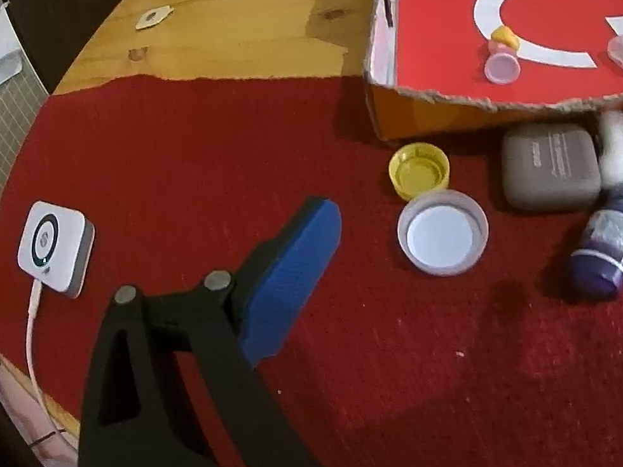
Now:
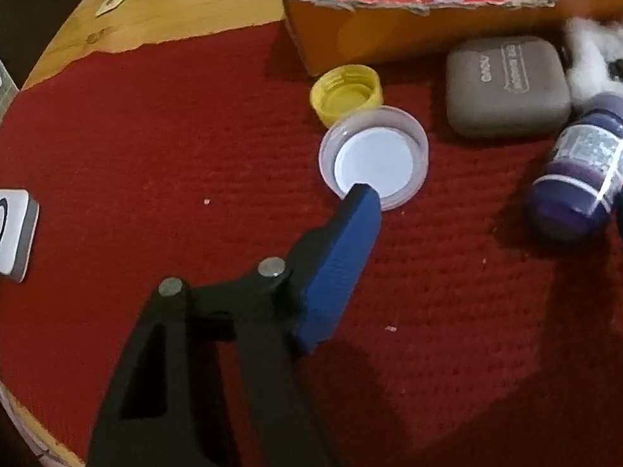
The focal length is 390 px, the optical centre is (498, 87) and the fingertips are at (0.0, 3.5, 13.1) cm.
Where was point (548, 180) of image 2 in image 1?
[584, 254]
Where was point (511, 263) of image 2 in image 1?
[551, 308]
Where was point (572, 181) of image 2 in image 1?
[601, 255]
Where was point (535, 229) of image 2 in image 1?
[571, 286]
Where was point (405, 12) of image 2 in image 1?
[477, 108]
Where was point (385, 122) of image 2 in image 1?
[451, 203]
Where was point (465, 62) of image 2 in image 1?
[519, 147]
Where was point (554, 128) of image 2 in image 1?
[587, 204]
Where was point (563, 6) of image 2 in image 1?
[601, 108]
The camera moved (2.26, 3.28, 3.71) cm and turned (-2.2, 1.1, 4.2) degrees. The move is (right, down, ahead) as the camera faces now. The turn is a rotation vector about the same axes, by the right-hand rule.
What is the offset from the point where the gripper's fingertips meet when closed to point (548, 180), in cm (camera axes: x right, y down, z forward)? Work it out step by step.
In image 1: (584, 254)
Lens distortion: too large to triangulate
Depth by eye ≈ 11.5 cm
Right of the camera = (x − centre x) × depth / focal length = (548 − 498) × 11.5 / 390 = 1.5 cm
Down from the camera = (y − centre y) × depth / focal length = (180 − 87) × 11.5 / 390 = 2.7 cm
Offset = (right, down, depth) − fingertips = (1.5, 2.7, 11.5) − (0.0, 3.5, 13.1) = (1.5, -0.8, -1.6) cm
Between the fingers? maybe
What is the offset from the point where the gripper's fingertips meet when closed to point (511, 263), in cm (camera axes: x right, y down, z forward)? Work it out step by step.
In image 1: (551, 308)
Lens distortion: too large to triangulate
Depth by eye ≈ 11.9 cm
Right of the camera ≈ 0.4 cm
Down from the camera ≈ 5.8 cm
Offset = (right, down, depth) − fingertips = (0.4, 5.8, 11.9) − (0.0, 3.5, 13.1) = (0.4, 2.3, -1.2) cm
Between the fingers? no
